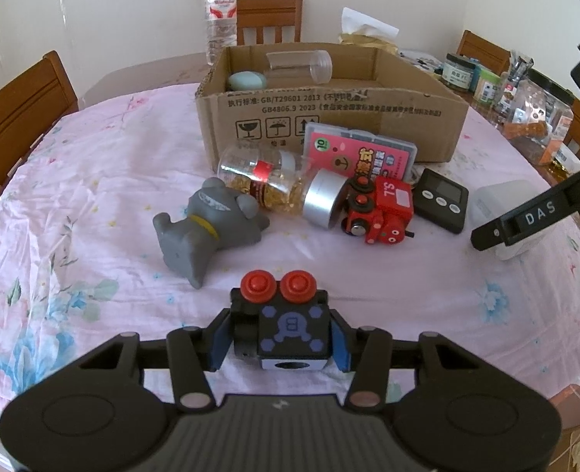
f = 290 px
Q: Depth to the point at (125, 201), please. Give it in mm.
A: The depth is 223 mm.
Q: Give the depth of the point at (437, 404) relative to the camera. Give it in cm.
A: Maybe 5.2 cm.
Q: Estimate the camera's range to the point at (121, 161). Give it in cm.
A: About 26.2 cm.
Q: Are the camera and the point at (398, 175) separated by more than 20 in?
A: no
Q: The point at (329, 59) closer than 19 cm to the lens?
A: no
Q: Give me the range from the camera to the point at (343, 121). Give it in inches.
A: The depth is 8.9 in.
